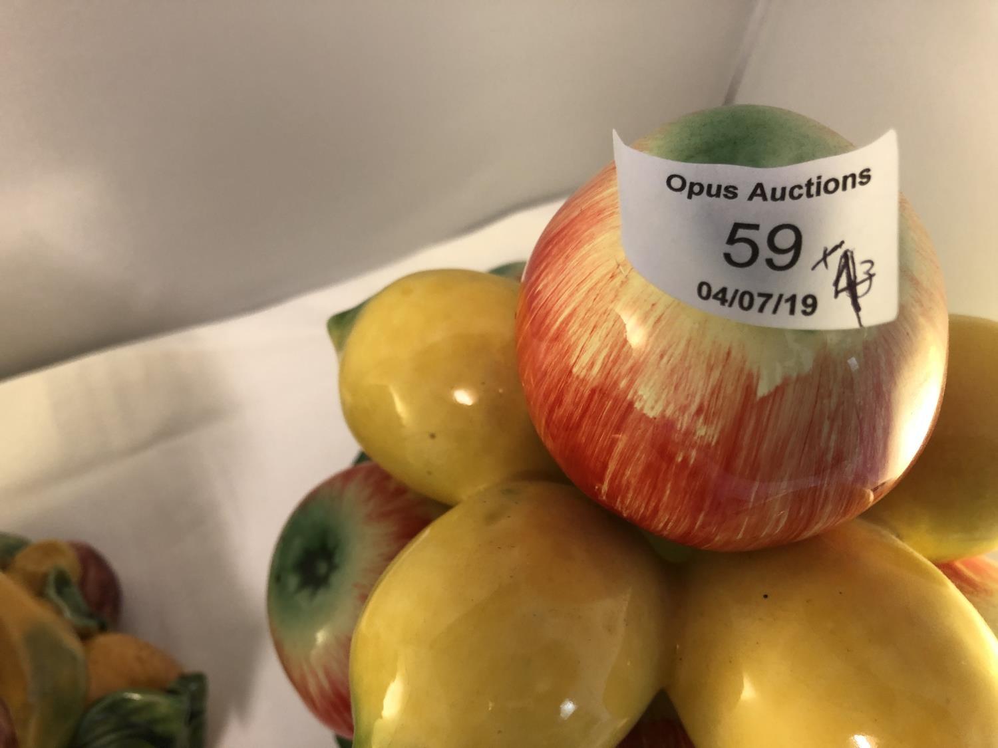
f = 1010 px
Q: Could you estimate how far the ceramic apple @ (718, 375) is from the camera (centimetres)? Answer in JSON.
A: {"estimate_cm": 15.3}
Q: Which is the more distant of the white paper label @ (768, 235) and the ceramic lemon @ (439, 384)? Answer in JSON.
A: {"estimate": "ceramic lemon"}
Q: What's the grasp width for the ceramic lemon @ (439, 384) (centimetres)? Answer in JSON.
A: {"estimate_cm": 3.8}
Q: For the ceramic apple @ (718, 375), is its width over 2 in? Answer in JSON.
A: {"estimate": true}
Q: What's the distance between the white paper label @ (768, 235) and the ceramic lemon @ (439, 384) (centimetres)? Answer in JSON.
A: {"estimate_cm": 7.9}
